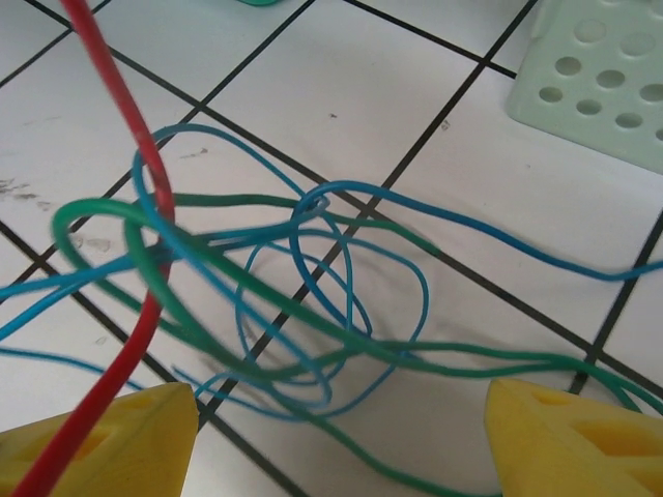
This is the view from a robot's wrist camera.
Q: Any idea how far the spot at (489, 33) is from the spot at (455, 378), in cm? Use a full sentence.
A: A straight line from the spot at (489, 33) to the spot at (455, 378) would be 17.1 centimeters long.
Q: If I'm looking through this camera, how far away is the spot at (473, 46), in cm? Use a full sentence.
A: The camera is separated from the spot at (473, 46) by 20.3 centimeters.
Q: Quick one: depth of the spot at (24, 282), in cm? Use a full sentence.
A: The spot at (24, 282) is at a depth of 16.9 centimeters.
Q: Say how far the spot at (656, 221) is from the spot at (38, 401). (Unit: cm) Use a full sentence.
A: The segment joining the spot at (656, 221) and the spot at (38, 401) has a length of 24.9 centimeters.
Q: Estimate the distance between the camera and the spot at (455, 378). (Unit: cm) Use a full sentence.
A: From the viewpoint of this photo, the spot at (455, 378) is 14.5 centimeters away.
